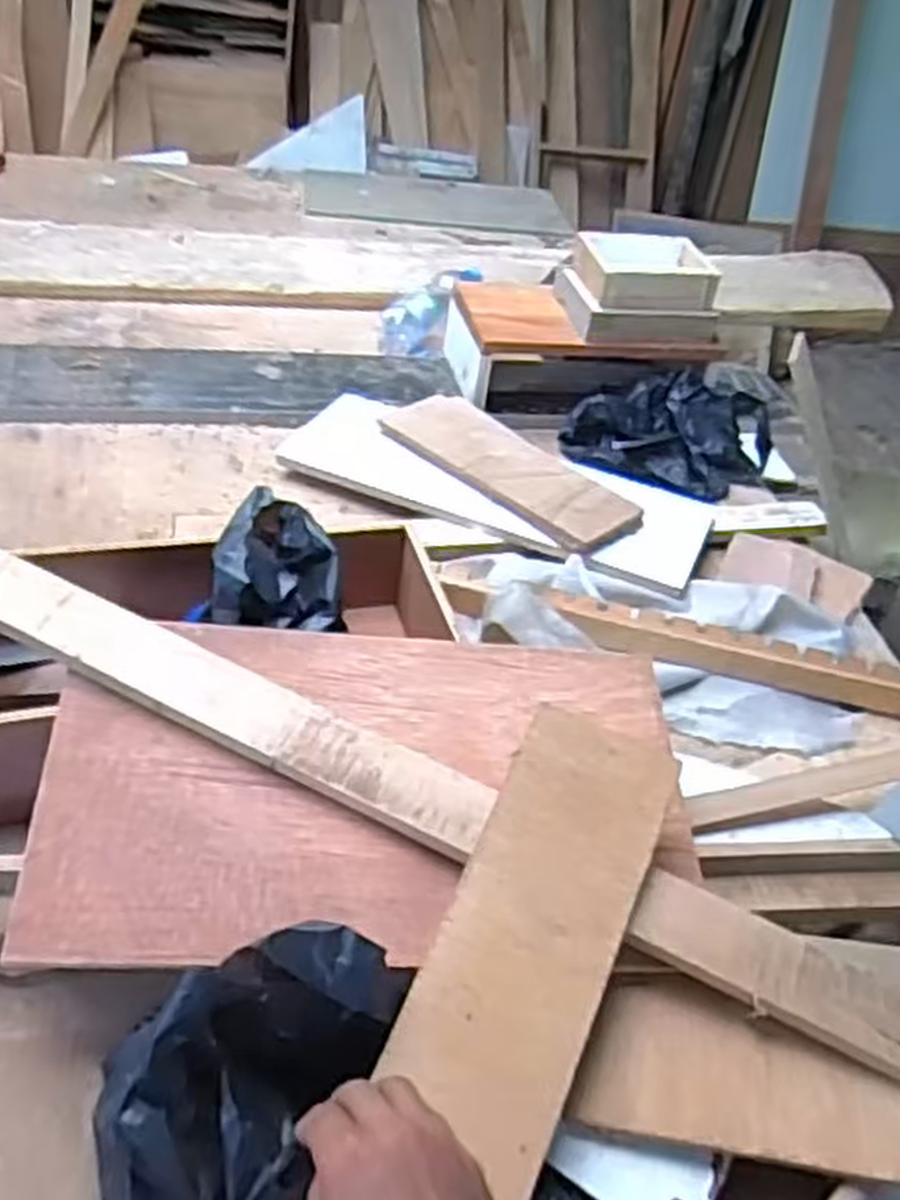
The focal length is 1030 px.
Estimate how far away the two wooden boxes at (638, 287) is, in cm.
143.1
